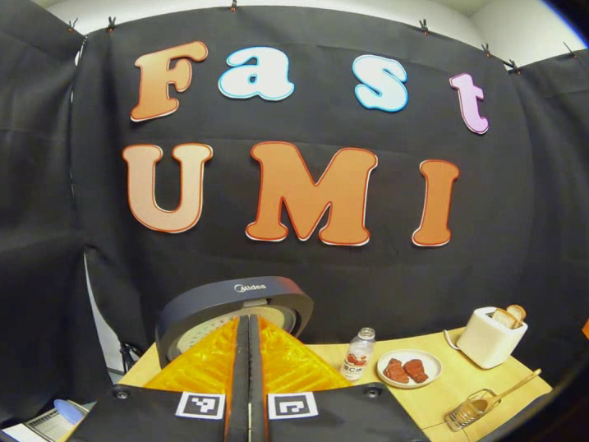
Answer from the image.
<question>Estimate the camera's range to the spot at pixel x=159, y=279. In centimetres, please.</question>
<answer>78.5cm</answer>
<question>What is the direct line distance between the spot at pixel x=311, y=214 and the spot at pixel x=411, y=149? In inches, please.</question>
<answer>15.7in</answer>
